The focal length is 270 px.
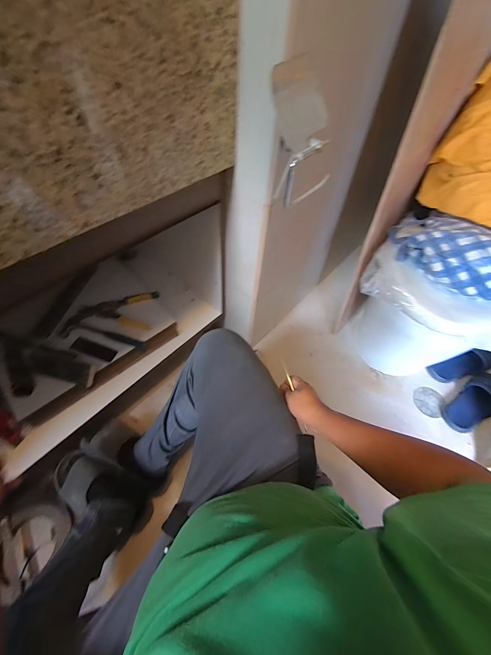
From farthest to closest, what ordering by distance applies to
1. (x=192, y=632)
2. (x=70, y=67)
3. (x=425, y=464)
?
(x=425, y=464) > (x=70, y=67) > (x=192, y=632)

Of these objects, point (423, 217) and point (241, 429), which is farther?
point (423, 217)

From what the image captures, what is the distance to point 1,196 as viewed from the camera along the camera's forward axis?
0.307 meters

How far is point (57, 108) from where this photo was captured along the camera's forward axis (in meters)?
0.297

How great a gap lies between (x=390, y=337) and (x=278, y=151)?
30.38 inches

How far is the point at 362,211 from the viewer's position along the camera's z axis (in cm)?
106.2

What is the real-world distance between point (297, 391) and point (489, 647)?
1.409 ft

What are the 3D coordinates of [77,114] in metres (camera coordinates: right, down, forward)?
(-0.194, -0.246, 0.312)

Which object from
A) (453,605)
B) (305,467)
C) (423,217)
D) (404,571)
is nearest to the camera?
(453,605)

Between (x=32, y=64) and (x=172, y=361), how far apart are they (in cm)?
70.5

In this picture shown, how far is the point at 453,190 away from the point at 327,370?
63.6 centimetres

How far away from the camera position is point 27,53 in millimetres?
257

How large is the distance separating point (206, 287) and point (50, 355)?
520 millimetres

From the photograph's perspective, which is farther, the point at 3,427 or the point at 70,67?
the point at 3,427

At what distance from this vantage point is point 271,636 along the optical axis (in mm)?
163

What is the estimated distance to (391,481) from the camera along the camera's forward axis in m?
0.388

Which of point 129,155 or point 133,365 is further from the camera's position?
point 133,365

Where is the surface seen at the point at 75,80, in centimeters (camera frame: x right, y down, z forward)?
(-18.5, -26.8, 29.4)

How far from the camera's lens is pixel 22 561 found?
26.04 inches

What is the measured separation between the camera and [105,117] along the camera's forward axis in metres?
0.335

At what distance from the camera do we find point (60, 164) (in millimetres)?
327

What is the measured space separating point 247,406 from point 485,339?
63.2 centimetres

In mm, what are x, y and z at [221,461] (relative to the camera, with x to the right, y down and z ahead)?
(-41, 231, 466)
